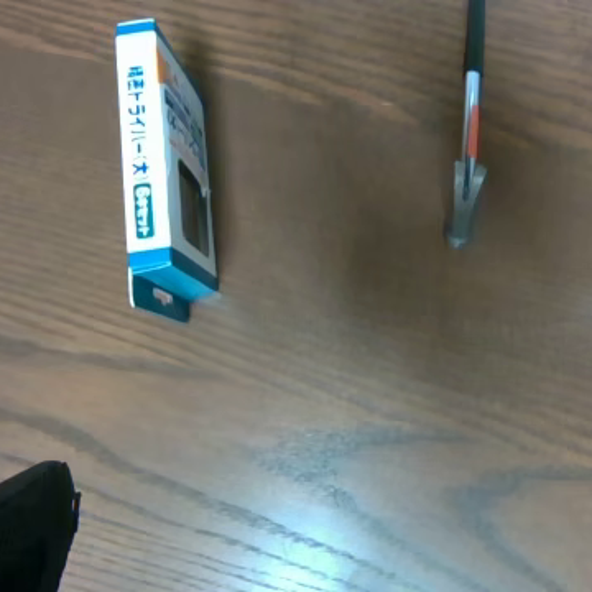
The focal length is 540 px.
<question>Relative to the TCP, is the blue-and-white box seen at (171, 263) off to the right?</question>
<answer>no</answer>
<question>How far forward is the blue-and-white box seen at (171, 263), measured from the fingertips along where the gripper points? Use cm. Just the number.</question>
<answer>16.0</answer>
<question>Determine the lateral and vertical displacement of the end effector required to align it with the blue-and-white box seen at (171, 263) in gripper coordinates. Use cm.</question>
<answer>left by 8.8 / down by 2.4</answer>
